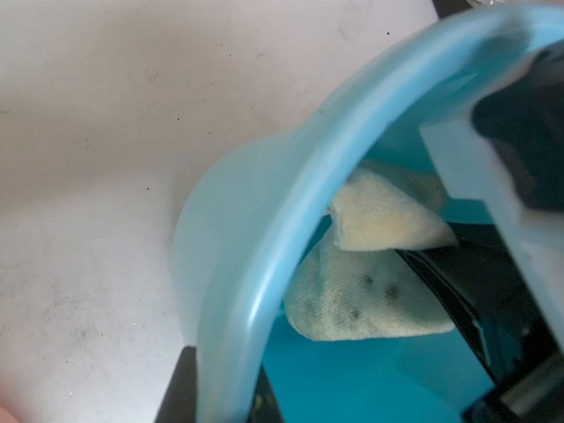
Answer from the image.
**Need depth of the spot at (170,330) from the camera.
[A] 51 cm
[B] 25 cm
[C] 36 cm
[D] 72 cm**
B

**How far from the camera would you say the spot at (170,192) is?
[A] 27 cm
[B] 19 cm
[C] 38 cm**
A

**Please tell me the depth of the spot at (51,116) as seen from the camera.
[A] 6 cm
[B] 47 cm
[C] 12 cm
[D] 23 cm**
D

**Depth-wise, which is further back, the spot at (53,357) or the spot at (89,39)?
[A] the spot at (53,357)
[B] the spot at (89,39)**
B

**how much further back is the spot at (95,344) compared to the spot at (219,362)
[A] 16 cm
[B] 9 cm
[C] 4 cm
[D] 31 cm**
A

